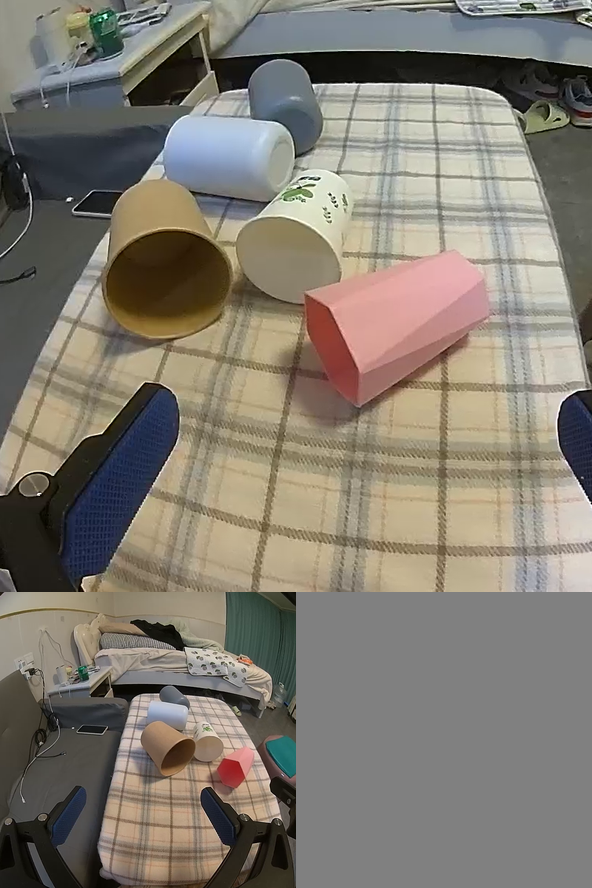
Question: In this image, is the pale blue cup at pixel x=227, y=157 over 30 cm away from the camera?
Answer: yes

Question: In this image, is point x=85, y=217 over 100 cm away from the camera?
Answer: no

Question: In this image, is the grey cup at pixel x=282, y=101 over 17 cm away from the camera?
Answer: yes

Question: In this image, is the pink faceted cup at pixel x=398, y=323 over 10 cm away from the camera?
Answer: yes

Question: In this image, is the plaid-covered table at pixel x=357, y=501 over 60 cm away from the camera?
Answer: no

